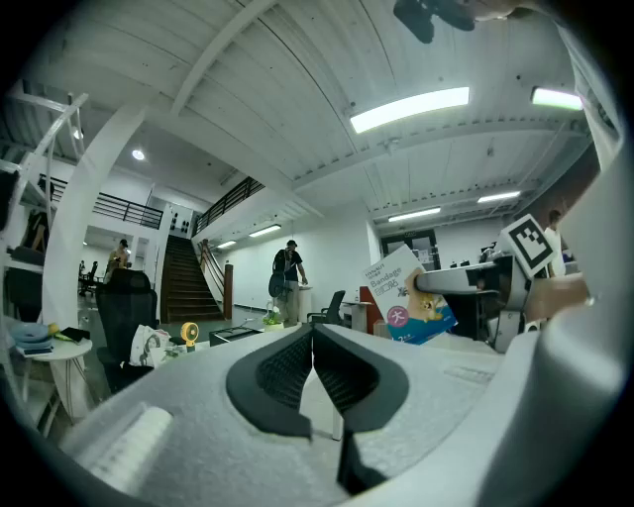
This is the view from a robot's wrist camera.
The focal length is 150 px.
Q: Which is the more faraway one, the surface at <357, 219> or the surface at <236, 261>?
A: The surface at <236, 261>.
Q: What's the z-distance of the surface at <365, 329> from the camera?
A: 250 cm.
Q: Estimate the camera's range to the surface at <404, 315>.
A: 18 cm.
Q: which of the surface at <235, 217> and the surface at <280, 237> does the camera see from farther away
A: The surface at <280, 237>.
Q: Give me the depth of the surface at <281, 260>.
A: 276 cm.
